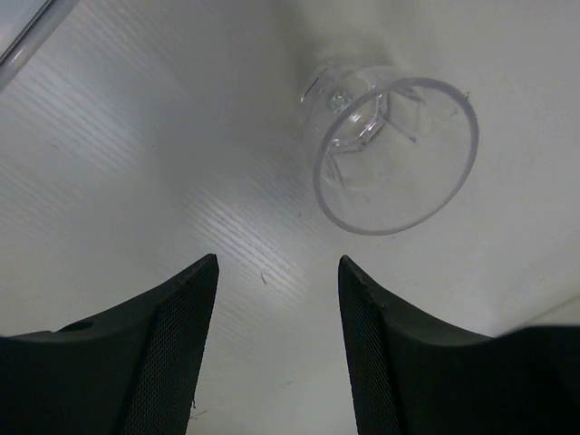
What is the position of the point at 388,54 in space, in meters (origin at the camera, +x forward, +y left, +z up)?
(0.176, -0.049, 0.083)

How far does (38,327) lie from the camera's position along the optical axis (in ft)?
0.783

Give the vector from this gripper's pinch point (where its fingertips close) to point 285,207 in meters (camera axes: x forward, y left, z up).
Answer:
(0.070, -0.004, 0.025)

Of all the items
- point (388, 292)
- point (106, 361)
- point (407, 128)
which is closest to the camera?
point (106, 361)

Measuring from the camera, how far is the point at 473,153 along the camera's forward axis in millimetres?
221

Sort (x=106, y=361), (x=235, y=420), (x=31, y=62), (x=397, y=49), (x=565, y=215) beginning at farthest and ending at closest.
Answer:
(x=235, y=420), (x=565, y=215), (x=397, y=49), (x=31, y=62), (x=106, y=361)

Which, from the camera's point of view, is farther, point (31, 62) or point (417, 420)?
point (31, 62)

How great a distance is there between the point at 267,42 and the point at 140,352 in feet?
0.467

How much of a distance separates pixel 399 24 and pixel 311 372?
29.2 centimetres

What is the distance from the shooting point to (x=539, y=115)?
0.702 feet

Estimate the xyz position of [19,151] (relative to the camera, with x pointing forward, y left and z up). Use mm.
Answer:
(170, 131, 33)

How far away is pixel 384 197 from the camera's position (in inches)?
9.01

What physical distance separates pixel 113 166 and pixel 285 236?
10.8cm

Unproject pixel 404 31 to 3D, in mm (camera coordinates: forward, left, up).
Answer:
(171, -56, 92)

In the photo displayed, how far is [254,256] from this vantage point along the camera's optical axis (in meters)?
0.238

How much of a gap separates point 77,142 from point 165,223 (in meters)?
0.062

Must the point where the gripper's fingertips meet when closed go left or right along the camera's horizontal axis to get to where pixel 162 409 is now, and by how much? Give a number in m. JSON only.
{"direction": "left", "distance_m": 0.026}

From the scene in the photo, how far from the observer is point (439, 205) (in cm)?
24.2

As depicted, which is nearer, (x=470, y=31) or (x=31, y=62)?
(x=31, y=62)

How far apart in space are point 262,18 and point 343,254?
0.156 metres

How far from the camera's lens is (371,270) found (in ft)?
0.879

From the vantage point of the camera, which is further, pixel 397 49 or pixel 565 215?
pixel 565 215

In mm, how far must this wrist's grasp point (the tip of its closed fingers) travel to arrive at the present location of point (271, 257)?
93

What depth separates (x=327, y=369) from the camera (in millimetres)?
339

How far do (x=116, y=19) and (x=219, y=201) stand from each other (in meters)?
0.100

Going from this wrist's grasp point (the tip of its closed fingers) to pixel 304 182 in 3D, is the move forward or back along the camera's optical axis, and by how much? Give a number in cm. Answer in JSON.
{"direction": "forward", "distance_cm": 6.1}

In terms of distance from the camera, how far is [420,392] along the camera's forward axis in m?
0.057
